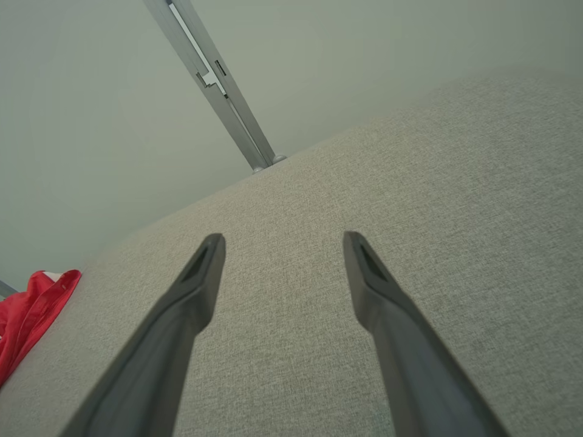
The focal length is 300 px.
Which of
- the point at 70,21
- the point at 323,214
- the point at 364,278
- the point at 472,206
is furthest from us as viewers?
the point at 70,21

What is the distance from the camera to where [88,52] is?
0.552m

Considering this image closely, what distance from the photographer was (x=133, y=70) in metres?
0.580

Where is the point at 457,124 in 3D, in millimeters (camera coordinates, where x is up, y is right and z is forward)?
(97, 172, 320)

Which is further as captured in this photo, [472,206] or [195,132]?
[195,132]

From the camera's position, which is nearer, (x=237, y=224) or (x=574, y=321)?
(x=574, y=321)

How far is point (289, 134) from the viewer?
694 mm

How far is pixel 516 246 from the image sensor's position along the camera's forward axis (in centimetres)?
20.2

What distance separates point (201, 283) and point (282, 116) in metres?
0.634

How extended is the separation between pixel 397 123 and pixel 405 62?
1.136 feet

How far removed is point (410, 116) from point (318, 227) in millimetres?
194

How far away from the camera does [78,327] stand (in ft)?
1.120

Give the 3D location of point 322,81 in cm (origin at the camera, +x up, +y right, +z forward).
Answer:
(28.8, 6.6, 63.3)

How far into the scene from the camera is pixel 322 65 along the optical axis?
614 mm

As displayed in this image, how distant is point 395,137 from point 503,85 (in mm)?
127

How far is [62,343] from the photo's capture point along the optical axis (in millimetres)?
330

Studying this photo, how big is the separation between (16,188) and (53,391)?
64.7cm

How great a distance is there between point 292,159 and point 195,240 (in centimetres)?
17.7

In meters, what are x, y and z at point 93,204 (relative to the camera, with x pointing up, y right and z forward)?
(0.036, -0.506, 0.735)

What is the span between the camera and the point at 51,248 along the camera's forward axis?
79.8 cm

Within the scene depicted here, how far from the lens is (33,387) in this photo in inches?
11.81

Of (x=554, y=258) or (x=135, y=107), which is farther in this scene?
(x=135, y=107)

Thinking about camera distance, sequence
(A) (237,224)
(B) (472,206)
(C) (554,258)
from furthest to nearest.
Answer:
1. (A) (237,224)
2. (B) (472,206)
3. (C) (554,258)
